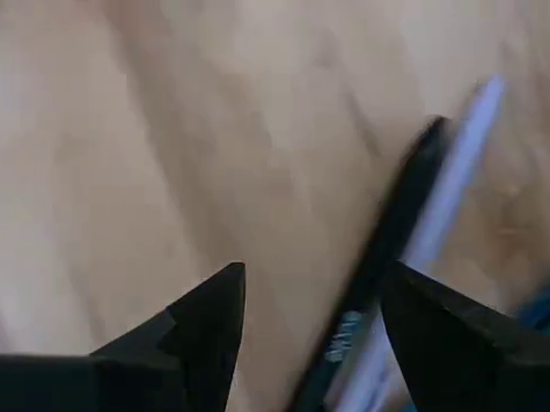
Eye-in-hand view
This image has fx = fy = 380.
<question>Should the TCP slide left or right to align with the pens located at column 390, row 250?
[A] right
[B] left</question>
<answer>A</answer>
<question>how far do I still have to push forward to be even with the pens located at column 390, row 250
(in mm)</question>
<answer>12 millimeters</answer>
